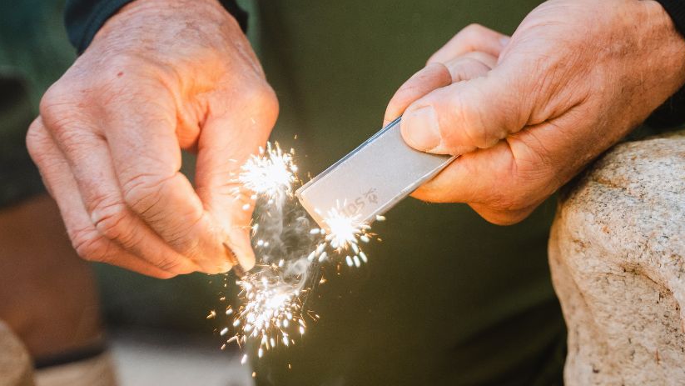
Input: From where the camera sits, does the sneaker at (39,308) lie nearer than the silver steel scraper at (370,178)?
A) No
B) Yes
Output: A) No
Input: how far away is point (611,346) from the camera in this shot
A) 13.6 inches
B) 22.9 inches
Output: B) 22.9 inches
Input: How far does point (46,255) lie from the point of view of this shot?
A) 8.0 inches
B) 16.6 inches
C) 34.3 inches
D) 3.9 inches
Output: C) 34.3 inches
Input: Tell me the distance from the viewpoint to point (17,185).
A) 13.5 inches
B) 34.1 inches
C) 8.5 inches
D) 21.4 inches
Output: B) 34.1 inches
